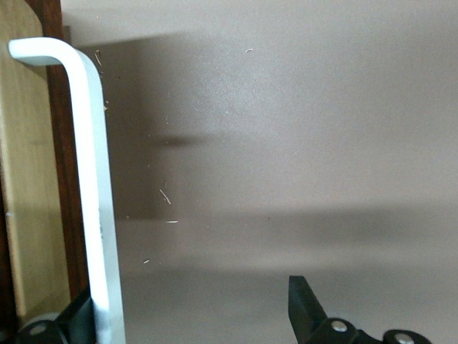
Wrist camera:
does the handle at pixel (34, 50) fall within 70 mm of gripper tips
no
